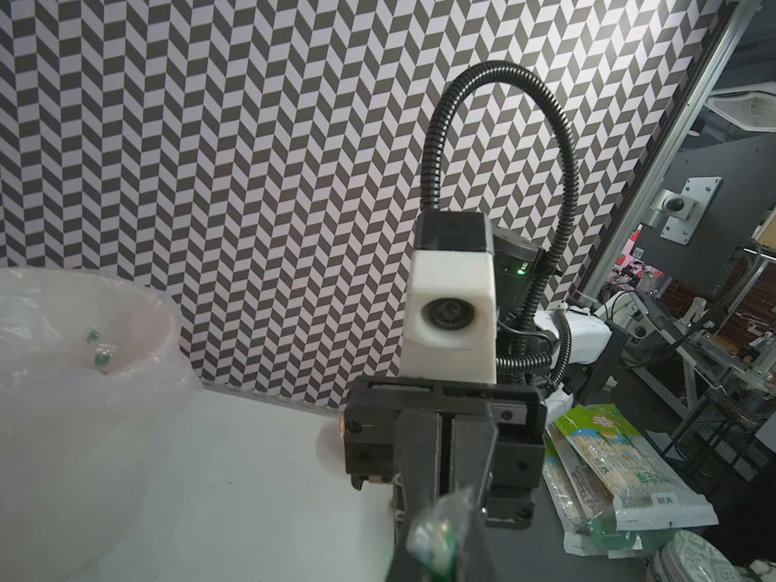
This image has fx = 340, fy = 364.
Prompt: can u tell if the white bin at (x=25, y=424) is left or right of gripper
[1] left
[2] right
Response: [1]

Prompt: How far ahead of the fingertips, in the direction they point, is the white bin?
[1] 0.255 m
[2] 0.165 m
[3] 0.107 m
[4] 0.394 m
Response: [3]

